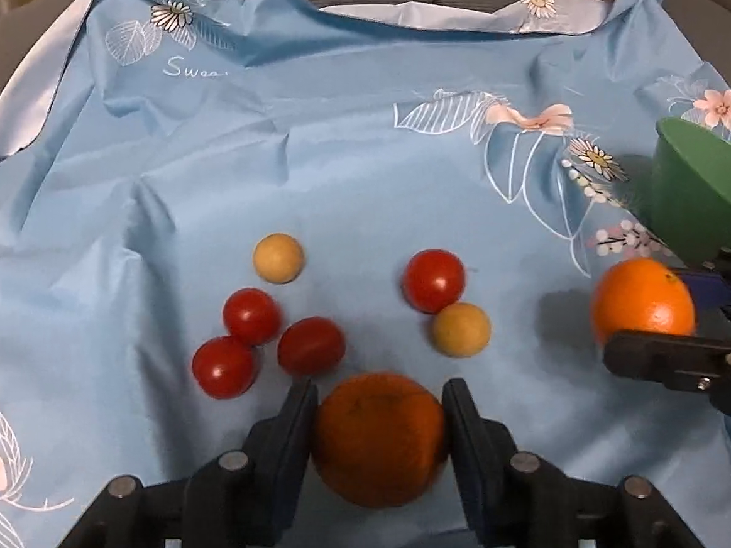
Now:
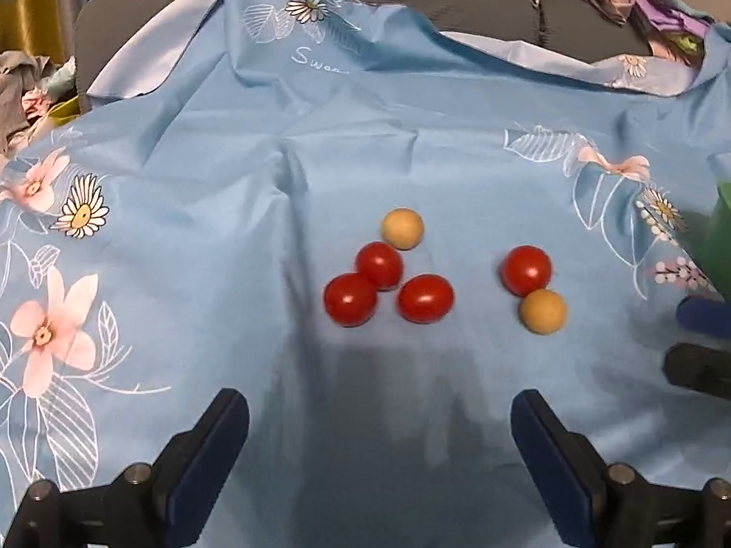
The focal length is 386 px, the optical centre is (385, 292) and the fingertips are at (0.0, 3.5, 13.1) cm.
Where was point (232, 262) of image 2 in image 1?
[99, 345]
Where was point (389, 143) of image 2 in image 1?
[257, 153]
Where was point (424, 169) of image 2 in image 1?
[304, 173]
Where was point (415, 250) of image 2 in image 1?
[298, 280]
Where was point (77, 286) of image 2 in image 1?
out of view
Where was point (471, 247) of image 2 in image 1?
[367, 259]
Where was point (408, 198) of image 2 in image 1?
[286, 214]
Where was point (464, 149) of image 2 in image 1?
[351, 137]
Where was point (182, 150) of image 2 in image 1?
[50, 213]
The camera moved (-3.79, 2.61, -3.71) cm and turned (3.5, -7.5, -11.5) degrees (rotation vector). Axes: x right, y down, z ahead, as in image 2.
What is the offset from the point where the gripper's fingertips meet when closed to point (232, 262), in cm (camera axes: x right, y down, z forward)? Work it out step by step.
Same point in image 1: (99, 345)
Lens distortion: too large to triangulate
Estimated depth ≈ 20.9 cm
Right of the camera ≈ -8.8 cm
Down from the camera ≈ -1.7 cm
From the fingertips = (right, down, depth) − fingertips = (-8.8, -1.7, 20.9) − (0.0, 3.5, 13.1) = (-8.8, -5.2, 7.8) cm
Is that point where the fingertips would close? no
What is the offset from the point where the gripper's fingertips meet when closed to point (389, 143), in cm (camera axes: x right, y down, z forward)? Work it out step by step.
Same point in image 1: (257, 153)
Lens distortion: too large to triangulate
Estimated depth ≈ 28.2 cm
Right of the camera ≈ 0.3 cm
Down from the camera ≈ -11.5 cm
From the fingertips = (right, down, depth) − fingertips = (0.3, -11.5, 28.2) − (0.0, 3.5, 13.1) = (0.3, -15.0, 15.1) cm
Is that point where the fingertips would close? no
